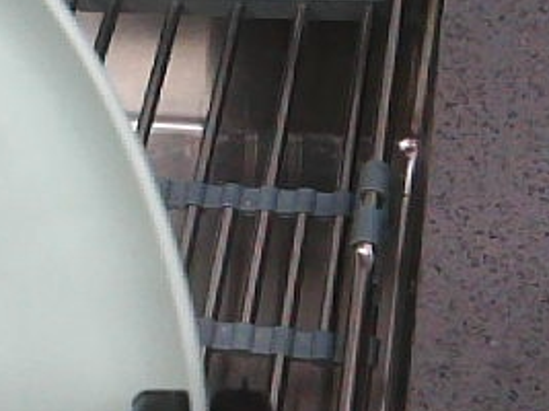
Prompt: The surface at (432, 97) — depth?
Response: 41.1cm

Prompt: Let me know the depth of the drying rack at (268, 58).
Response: 52.2cm

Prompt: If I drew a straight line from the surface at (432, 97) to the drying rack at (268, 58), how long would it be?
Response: 13.3cm

